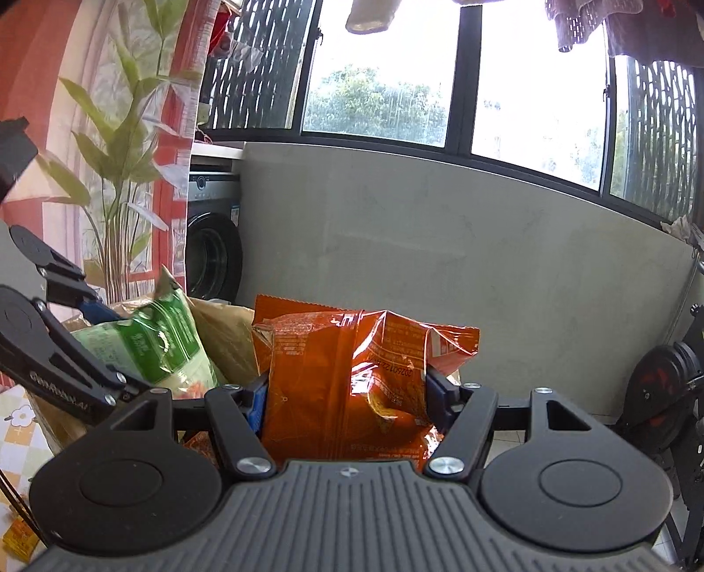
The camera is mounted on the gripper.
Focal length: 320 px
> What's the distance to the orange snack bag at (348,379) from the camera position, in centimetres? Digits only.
11.1
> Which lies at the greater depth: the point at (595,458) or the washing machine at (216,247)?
washing machine at (216,247)
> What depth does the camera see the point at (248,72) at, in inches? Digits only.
53.6
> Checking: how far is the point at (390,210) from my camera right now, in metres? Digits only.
1.262
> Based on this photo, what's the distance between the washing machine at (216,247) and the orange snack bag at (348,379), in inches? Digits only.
50.1
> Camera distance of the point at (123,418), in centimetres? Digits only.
6.6
